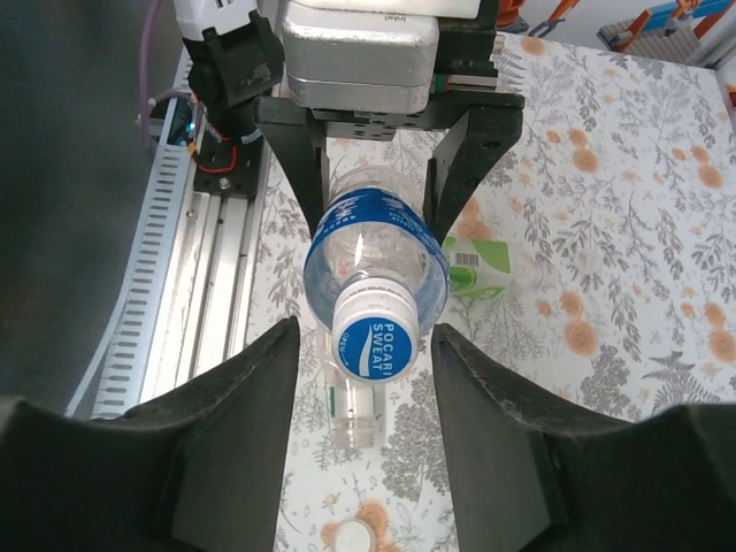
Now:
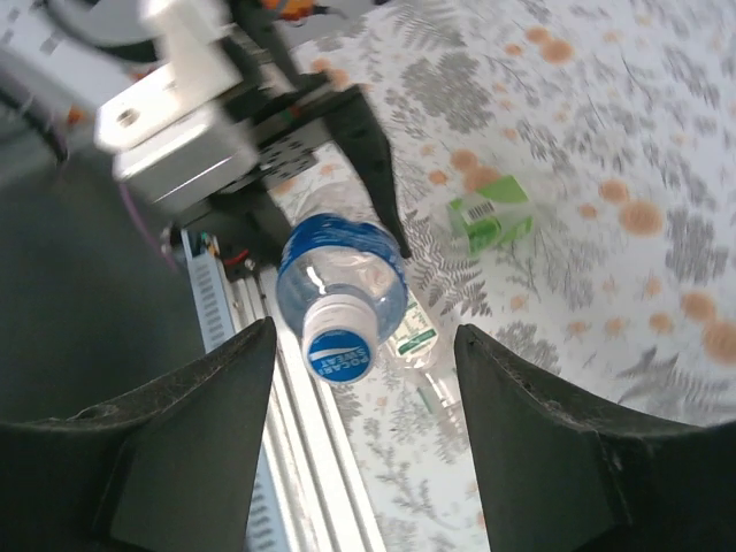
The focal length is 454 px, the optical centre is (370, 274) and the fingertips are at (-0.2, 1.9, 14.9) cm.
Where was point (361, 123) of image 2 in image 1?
[504, 136]
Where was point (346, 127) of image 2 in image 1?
[486, 130]
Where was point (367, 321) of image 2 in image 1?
[415, 323]
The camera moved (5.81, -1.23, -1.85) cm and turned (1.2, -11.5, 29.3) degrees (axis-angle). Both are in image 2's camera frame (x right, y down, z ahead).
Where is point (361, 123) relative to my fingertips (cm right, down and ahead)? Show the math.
Same point in image 1: (504, 136)
Lens distortion: small
With the camera's turn undone = (504, 136) rotated by (-1.2, 11.5, -29.3) degrees = (514, 63)
Disparity in x = 514 - 361 = 153 px
Pixels from centre = 514 - 370 = 144 px
Depth = (focal length · move right - pixels from centre · move ahead) / disparity = (454 · 5.81 - 144 · (-1.85)) / 153 = (2637.74 - (-266.4)) / 153 = 2904.14 / 153 = 19.0 cm
Right of the camera = (x - centre x) · depth / focal length = (361 - 370) · 19.0 / 454 = -0.4 cm
Down from the camera = (y - centre y) · depth / focal length = (123 - 274) · 19.0 / 454 = -6.3 cm
Offset = (right, down, depth) - fingertips = (-0.4, -6.3, 19.0) - (-0.2, 1.9, 14.9) = (-0.2, -8.2, 4.1) cm
Between the fingers? no
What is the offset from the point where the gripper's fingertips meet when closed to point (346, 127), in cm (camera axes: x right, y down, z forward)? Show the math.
Same point in image 1: (486, 130)
Lens distortion: small
With the camera's turn undone = (486, 130) rotated by (-1.2, 11.5, -29.3) degrees = (494, 69)
Disparity in x = 494 - 346 = 148 px
Pixels from centre = 494 - 370 = 124 px
Depth = (focal length · move right - pixels from centre · move ahead) / disparity = (454 · 5.81 - 124 · (-1.85)) / 148 = (2637.74 - (-229.4)) / 148 = 2867.14 / 148 = 19.4 cm
Right of the camera = (x - centre x) · depth / focal length = (346 - 370) · 19.4 / 454 = -1.0 cm
Down from the camera = (y - centre y) · depth / focal length = (127 - 274) · 19.4 / 454 = -6.3 cm
Offset = (right, down, depth) - fingertips = (-1.0, -6.3, 19.4) - (-0.2, 1.9, 14.9) = (-0.8, -8.2, 4.5) cm
Between the fingers? no
